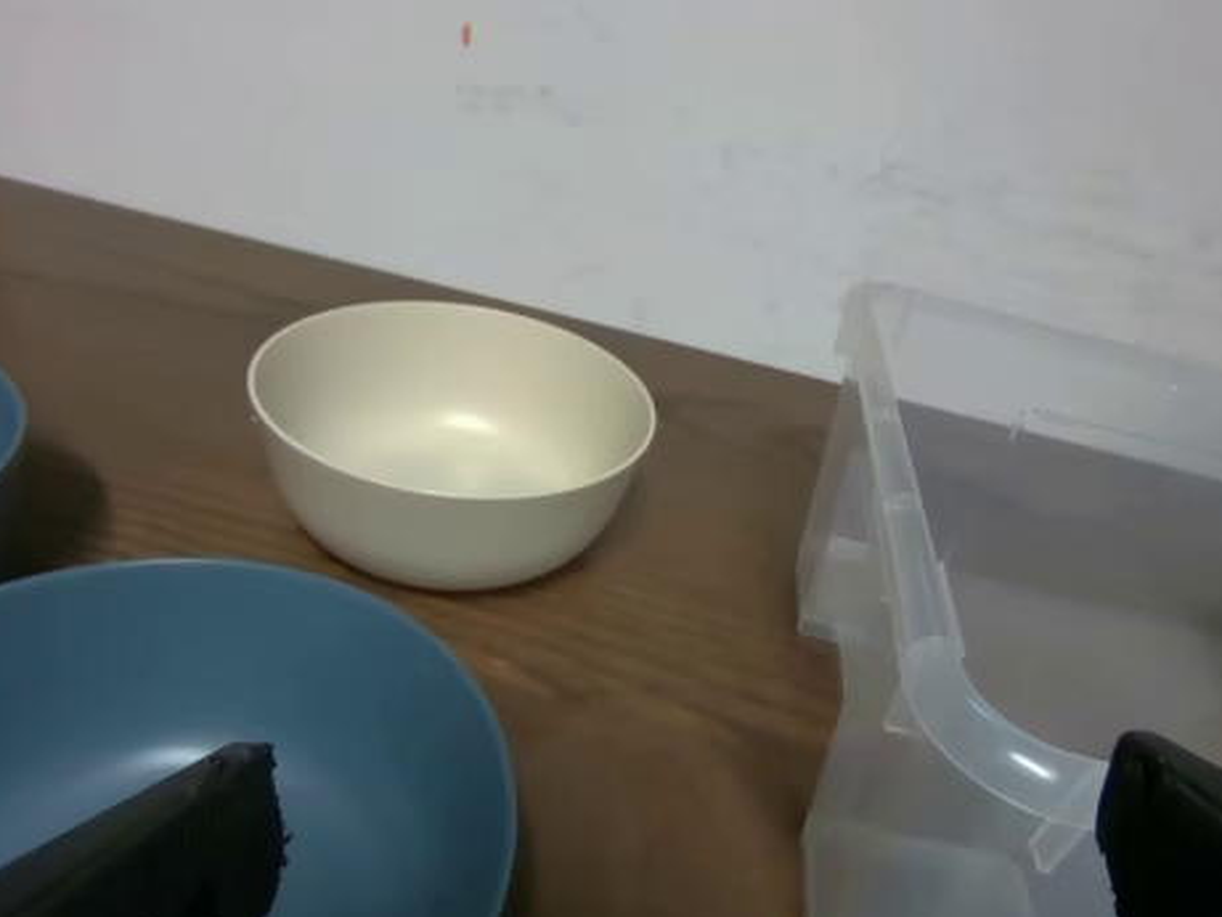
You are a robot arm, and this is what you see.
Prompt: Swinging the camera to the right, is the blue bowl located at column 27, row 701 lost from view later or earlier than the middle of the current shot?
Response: earlier

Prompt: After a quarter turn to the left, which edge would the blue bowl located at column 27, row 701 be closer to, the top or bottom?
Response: bottom

